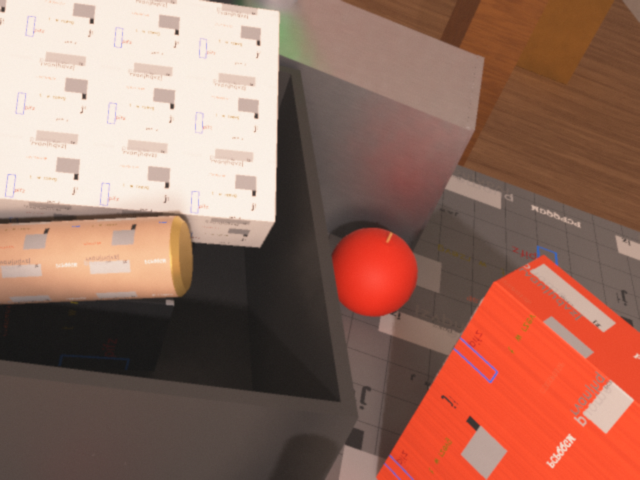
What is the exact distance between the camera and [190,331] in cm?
73.4

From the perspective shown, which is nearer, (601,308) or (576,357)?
(576,357)

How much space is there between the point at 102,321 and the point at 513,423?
29.8cm

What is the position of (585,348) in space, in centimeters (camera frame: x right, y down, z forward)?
(16.0, 6.5, 53.1)

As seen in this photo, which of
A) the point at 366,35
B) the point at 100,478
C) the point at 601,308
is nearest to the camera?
the point at 100,478

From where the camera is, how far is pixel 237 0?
0.85 m

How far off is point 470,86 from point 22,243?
0.48m

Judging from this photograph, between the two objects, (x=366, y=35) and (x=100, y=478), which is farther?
(x=366, y=35)

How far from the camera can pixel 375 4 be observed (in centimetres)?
360.4

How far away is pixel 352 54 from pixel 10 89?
344 mm

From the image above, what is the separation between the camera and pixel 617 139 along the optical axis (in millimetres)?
3359

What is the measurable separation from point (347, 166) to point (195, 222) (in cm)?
25.3

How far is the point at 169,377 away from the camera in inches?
27.18

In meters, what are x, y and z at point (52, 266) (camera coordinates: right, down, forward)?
(-0.169, 0.017, 0.557)

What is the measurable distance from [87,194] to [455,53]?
46.5 cm

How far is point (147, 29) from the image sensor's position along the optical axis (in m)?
0.66

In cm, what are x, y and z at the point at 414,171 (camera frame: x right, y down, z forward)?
(9.0, -6.5, 83.8)

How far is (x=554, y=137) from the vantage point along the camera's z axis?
3203 mm

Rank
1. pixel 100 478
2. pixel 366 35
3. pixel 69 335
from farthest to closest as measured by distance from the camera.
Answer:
1. pixel 366 35
2. pixel 69 335
3. pixel 100 478

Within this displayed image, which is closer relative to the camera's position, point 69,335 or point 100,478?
point 100,478

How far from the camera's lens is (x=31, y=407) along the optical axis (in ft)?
1.51

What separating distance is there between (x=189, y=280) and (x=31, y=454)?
155 mm

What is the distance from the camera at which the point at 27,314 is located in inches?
24.51
